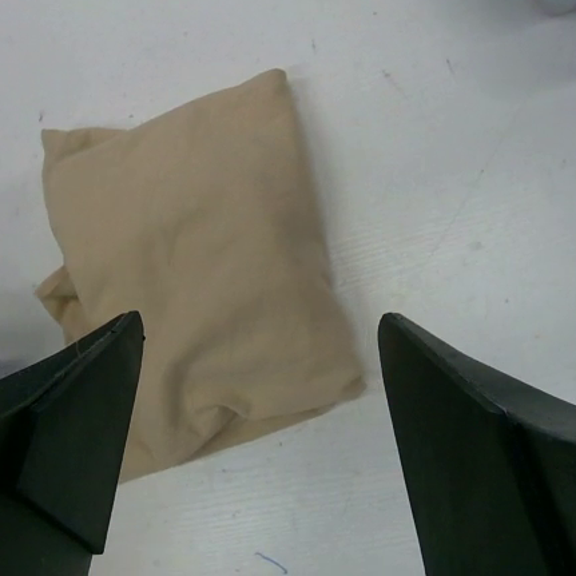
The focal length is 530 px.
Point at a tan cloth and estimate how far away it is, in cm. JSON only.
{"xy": [183, 218], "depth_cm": 33.7}
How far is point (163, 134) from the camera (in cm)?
36.2
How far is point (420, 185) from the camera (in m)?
0.354
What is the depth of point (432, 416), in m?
0.104
